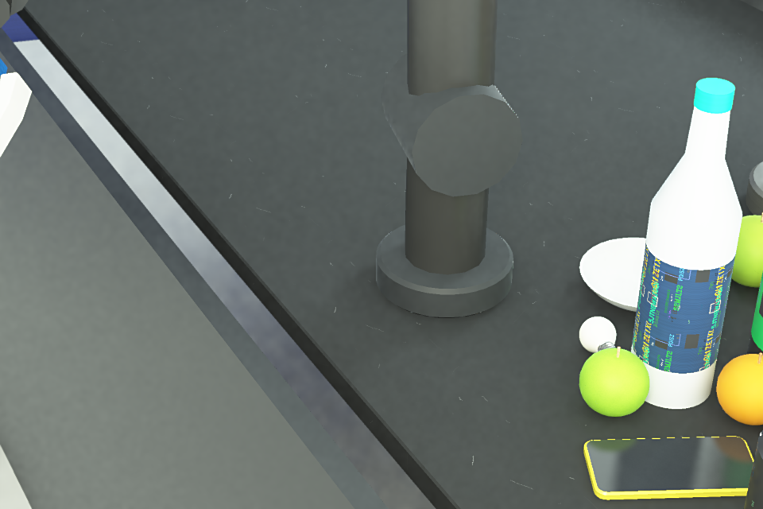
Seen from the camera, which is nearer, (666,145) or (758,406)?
(758,406)

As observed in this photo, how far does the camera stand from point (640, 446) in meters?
1.16

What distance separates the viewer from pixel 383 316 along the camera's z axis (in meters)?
1.33

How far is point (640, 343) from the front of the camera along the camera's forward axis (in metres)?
1.20

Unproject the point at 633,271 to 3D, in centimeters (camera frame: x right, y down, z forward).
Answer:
(26.0, 1.8, 139.0)

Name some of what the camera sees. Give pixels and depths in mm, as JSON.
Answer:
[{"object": "bottle", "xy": [689, 259], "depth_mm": 1126}]

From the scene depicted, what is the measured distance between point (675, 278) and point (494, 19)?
11.11 inches

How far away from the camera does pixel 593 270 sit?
1.37 m

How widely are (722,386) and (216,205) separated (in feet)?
1.98

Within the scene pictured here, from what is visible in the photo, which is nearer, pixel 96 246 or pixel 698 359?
pixel 698 359

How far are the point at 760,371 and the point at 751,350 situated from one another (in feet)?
0.25

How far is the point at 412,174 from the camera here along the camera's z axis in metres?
1.29

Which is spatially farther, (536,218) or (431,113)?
(536,218)

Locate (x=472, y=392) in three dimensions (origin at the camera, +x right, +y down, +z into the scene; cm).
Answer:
(8.3, 12.6, 123.0)

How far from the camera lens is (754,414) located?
116.5 centimetres

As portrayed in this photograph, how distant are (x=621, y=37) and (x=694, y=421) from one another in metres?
0.83

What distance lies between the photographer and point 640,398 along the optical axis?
1.18m

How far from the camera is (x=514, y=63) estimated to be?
5.961 ft
